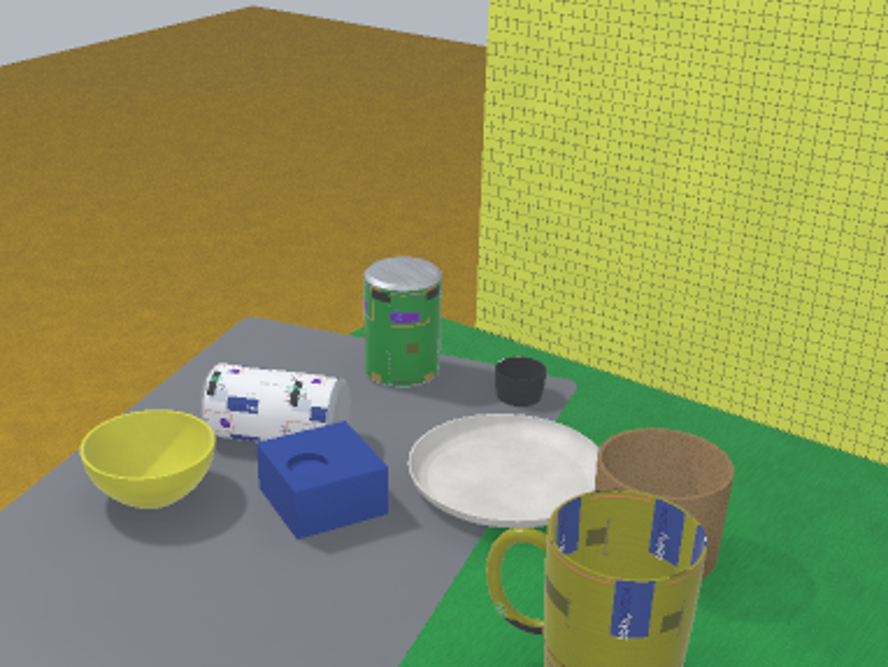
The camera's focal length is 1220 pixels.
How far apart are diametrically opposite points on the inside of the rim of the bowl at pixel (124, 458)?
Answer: 10.4 centimetres
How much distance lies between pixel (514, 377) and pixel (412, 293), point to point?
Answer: 13.8 centimetres
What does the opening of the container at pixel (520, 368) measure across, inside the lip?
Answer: 4.6 centimetres
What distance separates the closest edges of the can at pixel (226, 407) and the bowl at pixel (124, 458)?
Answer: 2.4 centimetres
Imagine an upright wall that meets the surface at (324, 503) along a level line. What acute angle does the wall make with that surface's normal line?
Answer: 90°
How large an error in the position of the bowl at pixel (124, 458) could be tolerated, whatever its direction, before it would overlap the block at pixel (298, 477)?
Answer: 3.5 centimetres
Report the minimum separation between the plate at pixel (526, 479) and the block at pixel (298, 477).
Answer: 2.8 centimetres
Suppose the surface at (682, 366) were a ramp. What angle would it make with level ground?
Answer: 90°
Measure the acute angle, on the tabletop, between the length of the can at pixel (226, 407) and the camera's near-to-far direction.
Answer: 79°
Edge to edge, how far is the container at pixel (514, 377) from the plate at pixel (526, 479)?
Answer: 4.4 centimetres
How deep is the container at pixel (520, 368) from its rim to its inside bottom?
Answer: 2.5 centimetres
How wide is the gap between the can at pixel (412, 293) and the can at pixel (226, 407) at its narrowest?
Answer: 8.4 centimetres
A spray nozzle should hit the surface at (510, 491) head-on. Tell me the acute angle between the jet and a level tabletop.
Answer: 90°
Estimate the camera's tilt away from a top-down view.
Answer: 64°
